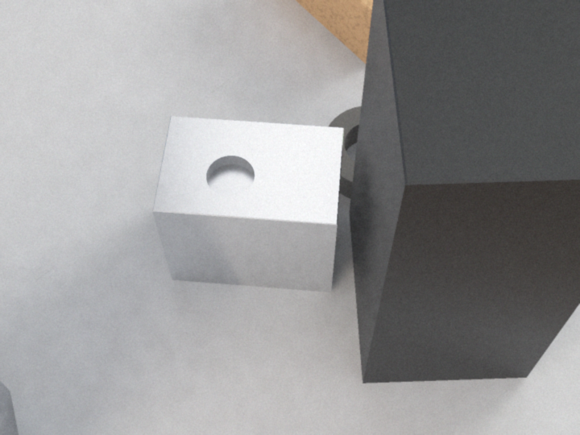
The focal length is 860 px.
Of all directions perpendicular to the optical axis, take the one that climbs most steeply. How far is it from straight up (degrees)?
60
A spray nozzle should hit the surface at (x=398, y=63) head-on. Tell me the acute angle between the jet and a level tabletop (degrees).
90
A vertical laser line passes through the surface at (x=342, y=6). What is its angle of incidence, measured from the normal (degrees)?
90
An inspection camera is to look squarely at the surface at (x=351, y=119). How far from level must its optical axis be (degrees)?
90
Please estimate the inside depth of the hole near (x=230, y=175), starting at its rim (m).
0.008
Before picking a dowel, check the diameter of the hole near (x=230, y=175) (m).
0.024
